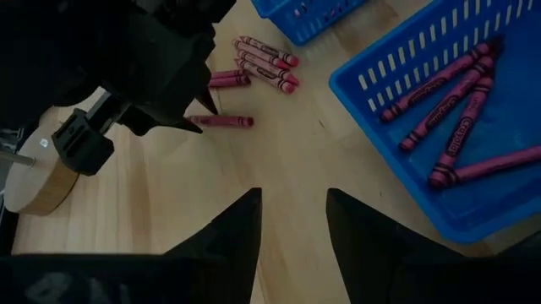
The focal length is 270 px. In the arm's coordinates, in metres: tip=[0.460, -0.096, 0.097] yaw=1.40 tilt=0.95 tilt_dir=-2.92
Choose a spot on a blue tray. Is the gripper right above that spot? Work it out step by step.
Blue tray: pixel (472, 209)
Going straight down, the gripper lands at: (355, 242)
Gap right in the image ≈ 0.069 m
Gap up in the image ≈ 0.011 m
Image right, in the arm's axes = (cos(yaw), sin(yaw)) = (cos(1.40), sin(1.40)) = (0.170, 0.985)
Image up, in the arm's axes = (-sin(yaw), cos(yaw)) = (-0.985, 0.170)
Move = gap right · image right + gap up · image up = 0.069 · (0.170, 0.985) + 0.011 · (-0.985, 0.170) = (0.001, 0.070) m
Target = tip + move = (0.460, -0.096) + (0.001, 0.070) = (0.461, -0.026) m
Distance to move = √(0.001² + 0.070²) = 0.070 m
Lined up (within 0.02 m)? 0.070 ≥ 0.02, so no
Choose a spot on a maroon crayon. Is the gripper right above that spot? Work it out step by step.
Maroon crayon: pixel (483, 66)
Going straight down, the gripper lands at: (355, 242)
Gap right in the image ≈ 0.101 m
Gap up in the image ≈ 0.098 m
Image right, in the arm's axes = (cos(yaw), sin(yaw)) = (cos(1.40), sin(1.40)) = (0.170, 0.985)
Image up, in the arm's axes = (-sin(yaw), cos(yaw)) = (-0.985, 0.170)
Move = gap right · image right + gap up · image up = 0.101 · (0.170, 0.985) + 0.098 · (-0.985, 0.170) = (-0.079, 0.116) m
Target = tip + move = (0.460, -0.096) + (-0.079, 0.116) = (0.381, 0.020) m
Distance to move = √((-0.079)² + 0.116²) = 0.140 m
Lined up (within 0.02 m)? 0.140 ≥ 0.02, so no
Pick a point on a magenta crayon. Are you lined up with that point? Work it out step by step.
Magenta crayon: pixel (258, 72)
Going straight down, the gripper lands at: (355, 242)
Gap right in the image ≈ -0.066 m
Gap up in the image ≈ 0.166 m
Image right, in the arm's axes = (cos(yaw), sin(yaw)) = (cos(1.40), sin(1.40)) = (0.170, 0.985)
Image up, in the arm's axes = (-sin(yaw), cos(yaw)) = (-0.985, 0.170)
Move = gap right · image right + gap up · image up = -0.066 · (0.170, 0.985) + 0.166 · (-0.985, 0.170) = (-0.175, -0.037) m
Target = tip + move = (0.460, -0.096) + (-0.175, -0.037) = (0.285, -0.133) m
Distance to move = √((-0.175)² + (-0.037)²) = 0.179 m
Lined up (within 0.02 m)? 0.179 ≥ 0.02, so no
